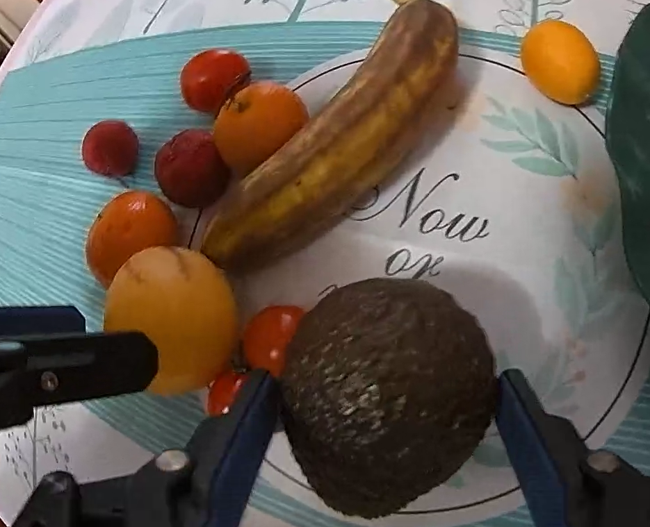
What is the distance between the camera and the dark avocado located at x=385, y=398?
approx. 9.3 cm
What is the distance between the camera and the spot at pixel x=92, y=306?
approx. 20.6 cm
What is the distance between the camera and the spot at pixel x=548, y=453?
approx. 7.4 cm
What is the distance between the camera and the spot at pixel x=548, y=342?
approx. 13.2 cm
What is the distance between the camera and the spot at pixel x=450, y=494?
approx. 13.0 cm
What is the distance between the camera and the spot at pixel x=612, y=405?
approx. 11.8 cm
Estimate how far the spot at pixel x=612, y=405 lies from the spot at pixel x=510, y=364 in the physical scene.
approx. 4.2 cm
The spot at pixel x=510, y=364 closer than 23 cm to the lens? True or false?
true
